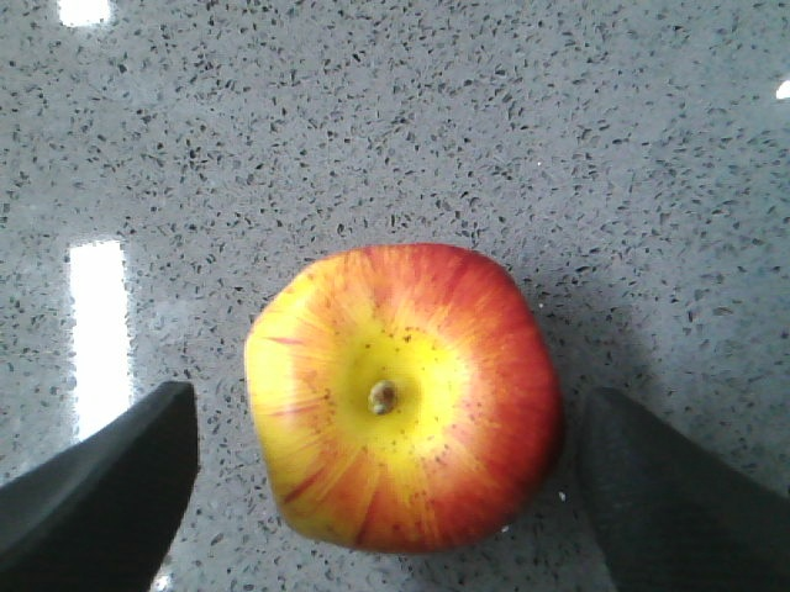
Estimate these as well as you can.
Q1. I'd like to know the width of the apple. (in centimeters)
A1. 5.9 cm

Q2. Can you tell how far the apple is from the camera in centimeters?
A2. 12.2 cm

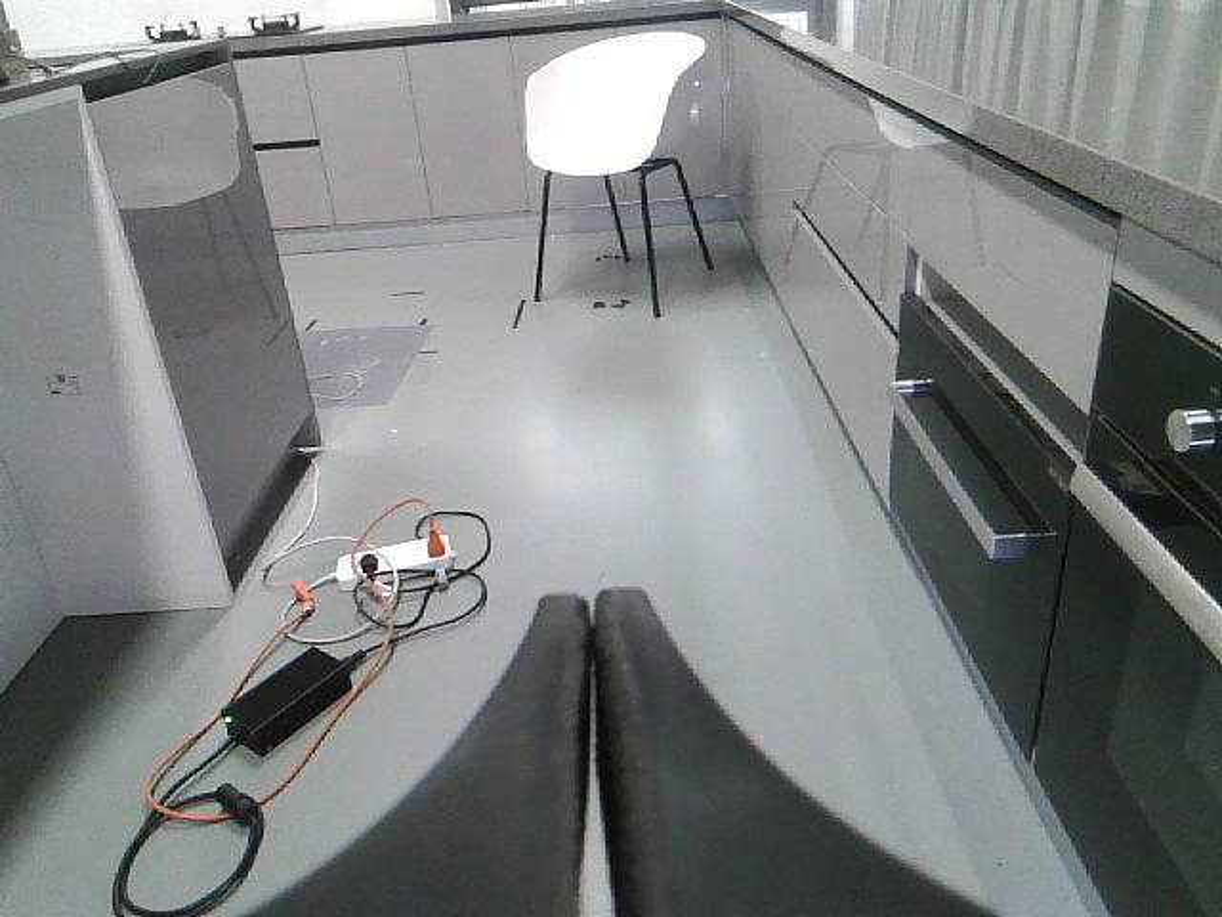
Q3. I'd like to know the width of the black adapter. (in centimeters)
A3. 9.0 cm

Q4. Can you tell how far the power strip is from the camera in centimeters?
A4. 176.7 cm

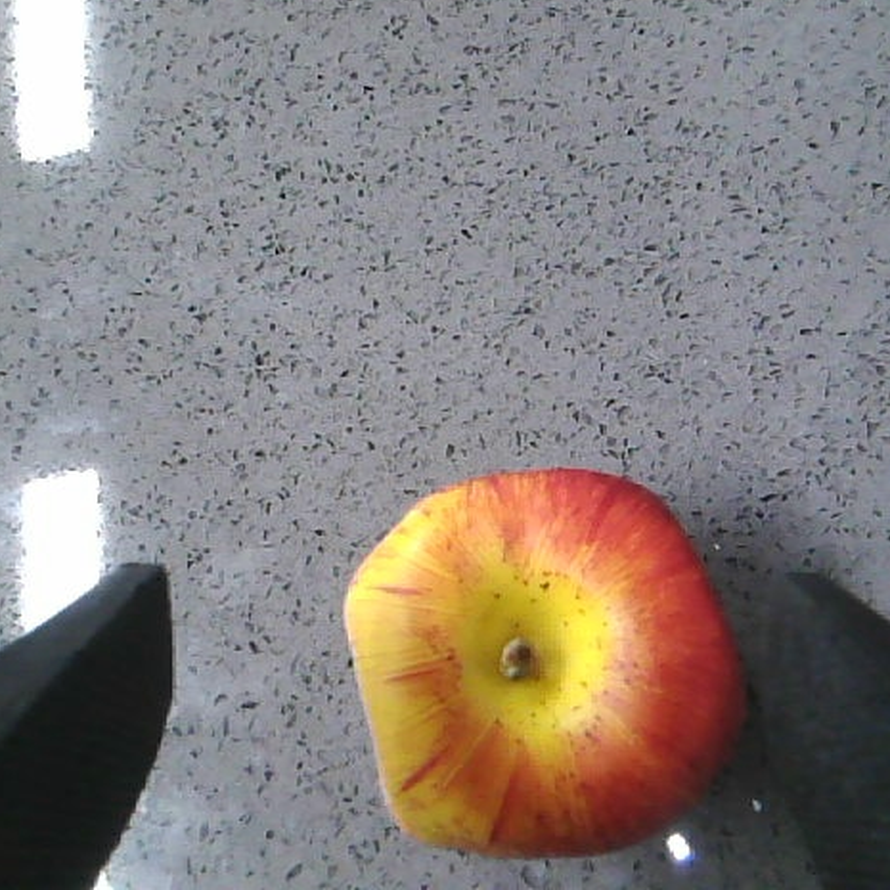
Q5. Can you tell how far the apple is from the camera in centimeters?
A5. 15.2 cm

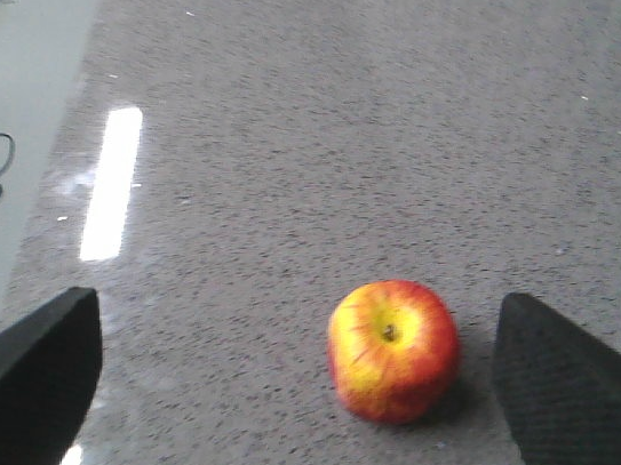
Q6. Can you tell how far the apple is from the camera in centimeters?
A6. 28.7 cm

